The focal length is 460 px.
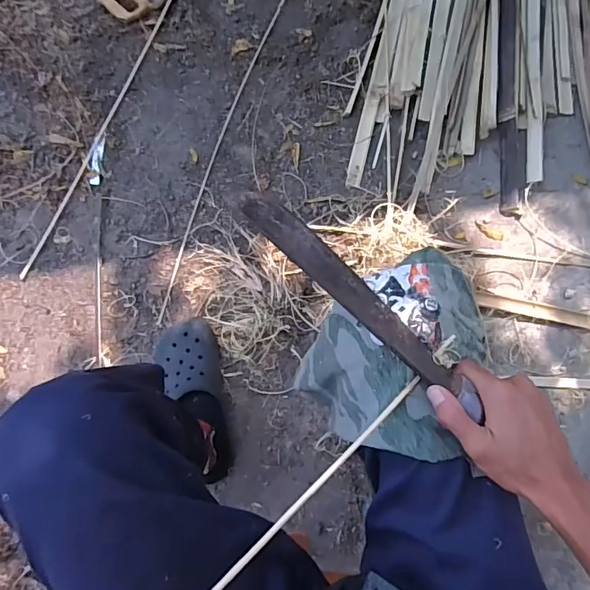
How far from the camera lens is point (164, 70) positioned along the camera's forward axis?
113.4 cm

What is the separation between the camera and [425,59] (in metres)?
1.014

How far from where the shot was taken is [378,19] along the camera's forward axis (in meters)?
1.087

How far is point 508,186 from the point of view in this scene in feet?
3.115

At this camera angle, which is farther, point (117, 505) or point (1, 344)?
point (1, 344)

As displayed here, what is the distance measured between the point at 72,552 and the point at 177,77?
3.449ft

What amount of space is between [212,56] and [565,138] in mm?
839

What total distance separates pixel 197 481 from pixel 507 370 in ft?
2.077

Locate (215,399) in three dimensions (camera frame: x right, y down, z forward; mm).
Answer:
(-139, 187, 845)

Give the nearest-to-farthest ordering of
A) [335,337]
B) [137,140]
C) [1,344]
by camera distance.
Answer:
[335,337] → [1,344] → [137,140]

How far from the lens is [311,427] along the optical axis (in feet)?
2.839

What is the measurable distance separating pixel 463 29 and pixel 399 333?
0.926 metres

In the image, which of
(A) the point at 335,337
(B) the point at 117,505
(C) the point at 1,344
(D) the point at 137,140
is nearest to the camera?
(B) the point at 117,505

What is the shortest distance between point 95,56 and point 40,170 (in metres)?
0.311

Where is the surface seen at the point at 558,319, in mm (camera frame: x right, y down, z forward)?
(499, 46, 843)

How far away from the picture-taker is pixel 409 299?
44.0cm

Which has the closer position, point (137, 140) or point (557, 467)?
point (557, 467)

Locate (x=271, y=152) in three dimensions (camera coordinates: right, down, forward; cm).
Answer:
(-4.9, -32.0, 104.7)

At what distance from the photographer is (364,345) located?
452mm

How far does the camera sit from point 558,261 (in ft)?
2.922

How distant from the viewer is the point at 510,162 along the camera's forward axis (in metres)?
0.953

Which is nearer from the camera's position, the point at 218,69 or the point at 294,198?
the point at 294,198

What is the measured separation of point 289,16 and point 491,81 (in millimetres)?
516
